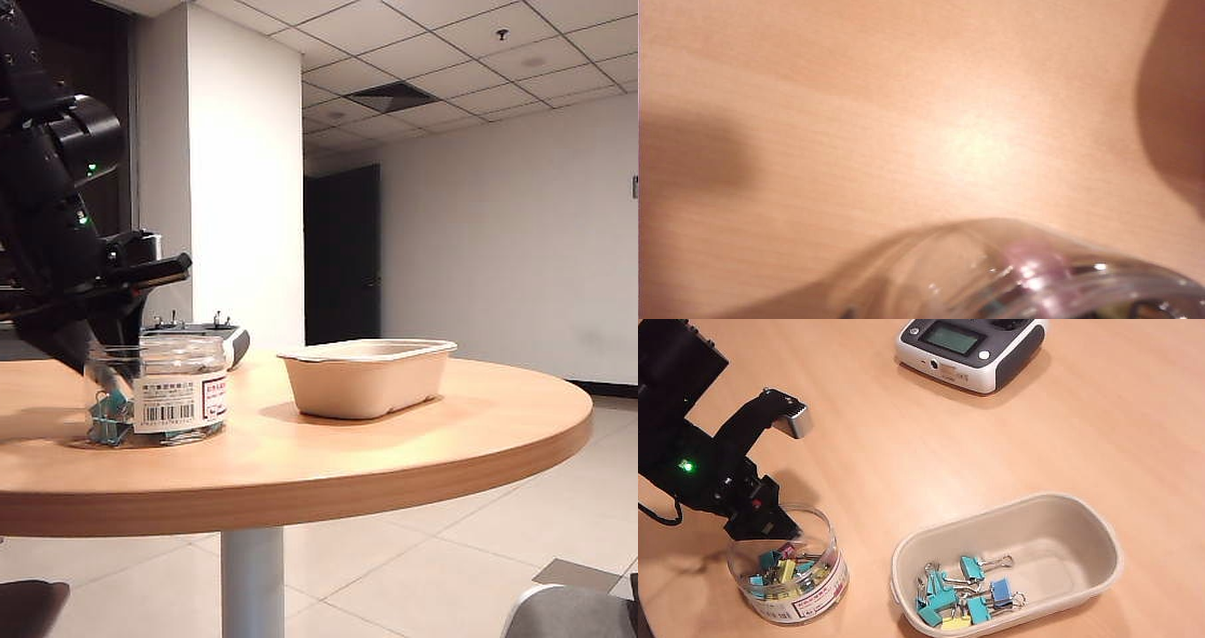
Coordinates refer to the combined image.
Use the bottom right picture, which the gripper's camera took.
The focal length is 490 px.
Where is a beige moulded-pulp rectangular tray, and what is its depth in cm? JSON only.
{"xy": [1085, 551], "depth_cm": 44.6}
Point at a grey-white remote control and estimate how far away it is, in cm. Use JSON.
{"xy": [974, 340], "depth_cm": 63.7}
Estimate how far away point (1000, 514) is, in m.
0.454
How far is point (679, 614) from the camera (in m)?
0.491
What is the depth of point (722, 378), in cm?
76.1
